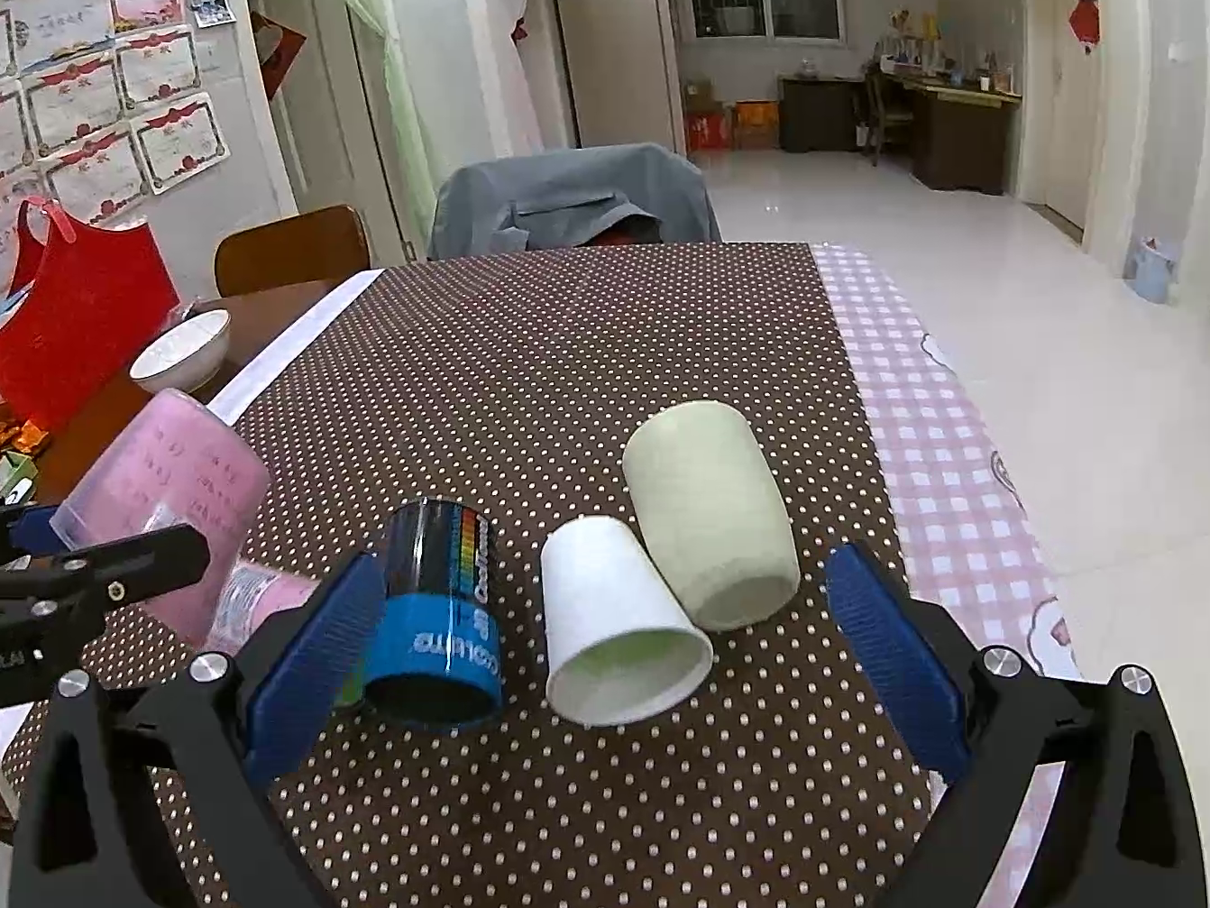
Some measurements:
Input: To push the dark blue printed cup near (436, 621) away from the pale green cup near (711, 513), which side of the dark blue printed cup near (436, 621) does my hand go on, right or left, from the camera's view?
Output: right
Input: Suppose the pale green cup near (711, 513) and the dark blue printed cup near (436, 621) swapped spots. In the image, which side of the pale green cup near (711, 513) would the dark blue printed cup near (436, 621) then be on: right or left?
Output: right
